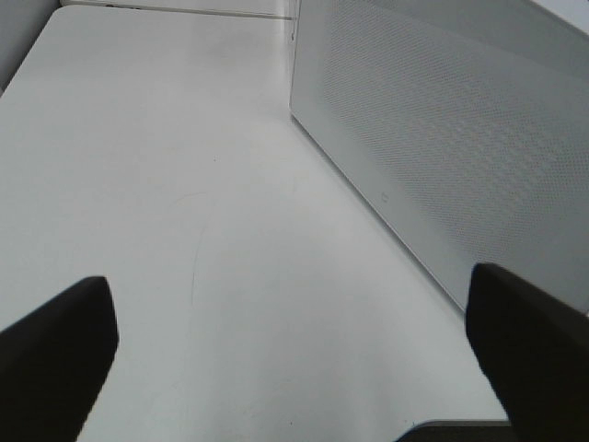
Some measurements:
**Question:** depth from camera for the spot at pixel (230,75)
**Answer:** It's 59.5 cm away.

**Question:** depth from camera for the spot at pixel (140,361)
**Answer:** It's 34.6 cm away.

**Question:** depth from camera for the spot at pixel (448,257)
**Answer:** It's 38.2 cm away.

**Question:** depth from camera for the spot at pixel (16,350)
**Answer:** It's 8.3 cm away.

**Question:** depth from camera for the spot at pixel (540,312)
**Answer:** It's 9.2 cm away.

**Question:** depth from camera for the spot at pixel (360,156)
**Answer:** It's 44.7 cm away.

